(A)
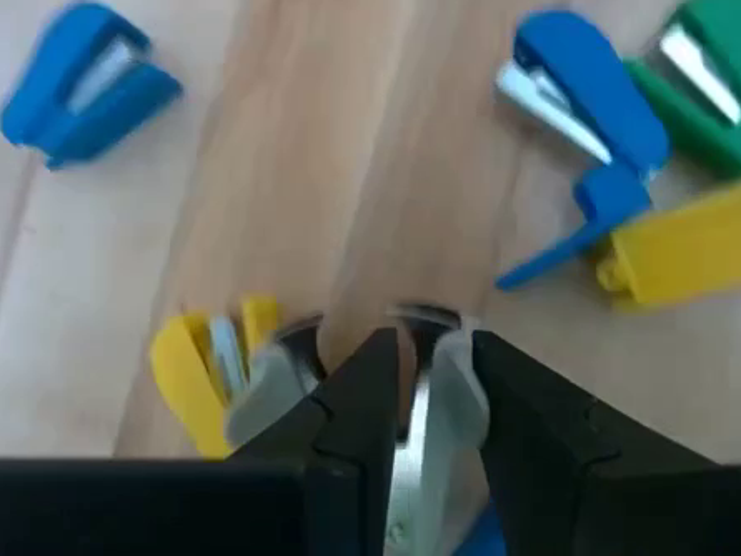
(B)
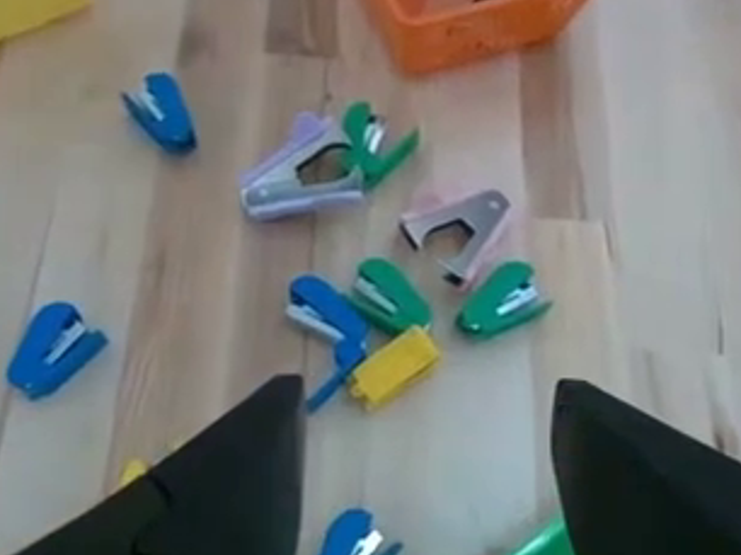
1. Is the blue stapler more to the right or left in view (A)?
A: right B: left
B: left
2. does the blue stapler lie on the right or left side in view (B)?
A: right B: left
B: left
